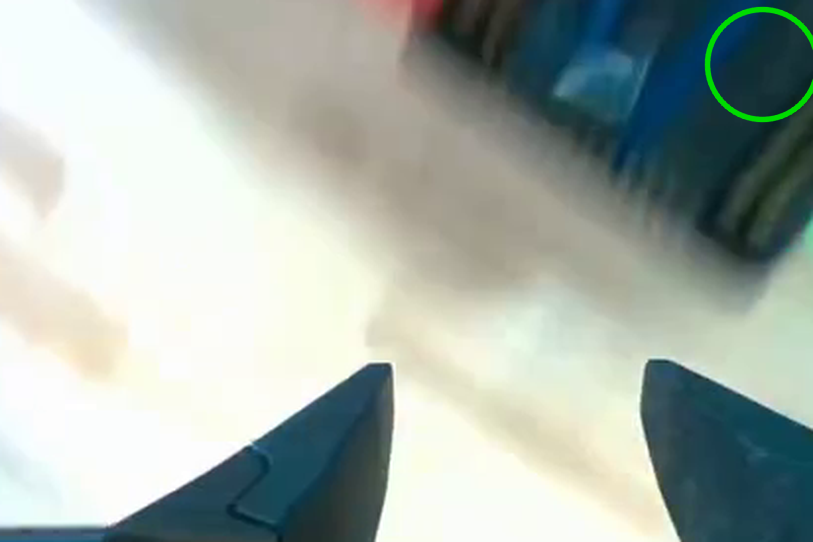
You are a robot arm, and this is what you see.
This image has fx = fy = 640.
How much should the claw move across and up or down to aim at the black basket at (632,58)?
right by 38 millimeters, then up by 54 millimeters
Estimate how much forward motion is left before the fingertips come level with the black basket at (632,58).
about 112 millimeters
